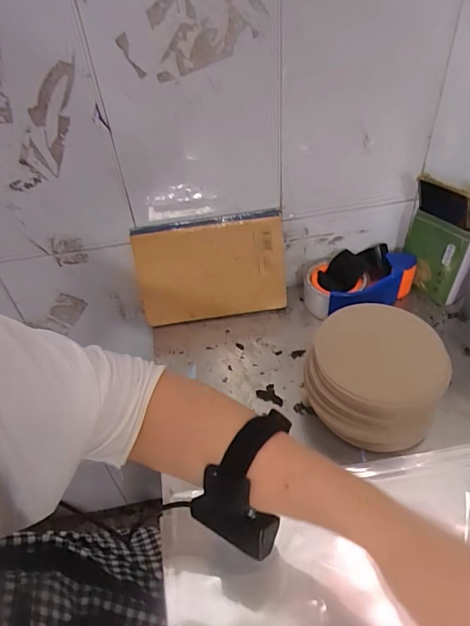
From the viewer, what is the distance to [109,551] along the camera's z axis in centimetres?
46.8

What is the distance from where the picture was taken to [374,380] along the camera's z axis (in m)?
0.447

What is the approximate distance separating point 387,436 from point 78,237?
0.457 meters

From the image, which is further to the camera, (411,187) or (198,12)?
(411,187)

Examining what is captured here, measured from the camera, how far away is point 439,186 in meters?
0.543

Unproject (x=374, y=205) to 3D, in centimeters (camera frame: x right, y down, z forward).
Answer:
(20.3, -15.7, 63.3)

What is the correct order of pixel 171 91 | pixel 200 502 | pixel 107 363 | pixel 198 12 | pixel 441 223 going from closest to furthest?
pixel 107 363 → pixel 200 502 → pixel 198 12 → pixel 171 91 → pixel 441 223

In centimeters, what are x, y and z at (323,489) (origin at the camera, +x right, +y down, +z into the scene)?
(5.8, 11.6, 28.6)

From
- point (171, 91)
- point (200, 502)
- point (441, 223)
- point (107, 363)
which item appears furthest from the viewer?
point (441, 223)

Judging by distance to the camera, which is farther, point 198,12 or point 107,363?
point 198,12

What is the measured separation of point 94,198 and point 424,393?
448mm

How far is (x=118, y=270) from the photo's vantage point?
634mm

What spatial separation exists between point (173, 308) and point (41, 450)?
0.364m

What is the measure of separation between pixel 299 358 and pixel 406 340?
0.545ft

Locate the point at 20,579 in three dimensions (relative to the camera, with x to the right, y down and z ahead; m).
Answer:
(-0.191, 0.238, 0.387)

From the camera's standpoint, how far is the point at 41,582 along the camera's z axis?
396mm

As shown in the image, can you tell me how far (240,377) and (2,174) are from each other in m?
0.385

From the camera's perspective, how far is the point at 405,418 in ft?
1.425

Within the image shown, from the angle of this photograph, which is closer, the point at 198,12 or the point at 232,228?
the point at 198,12

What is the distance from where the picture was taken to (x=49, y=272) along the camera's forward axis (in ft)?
2.032

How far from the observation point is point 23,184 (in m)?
0.533

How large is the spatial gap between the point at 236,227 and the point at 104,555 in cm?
42.5

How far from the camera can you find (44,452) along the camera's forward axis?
0.294 meters
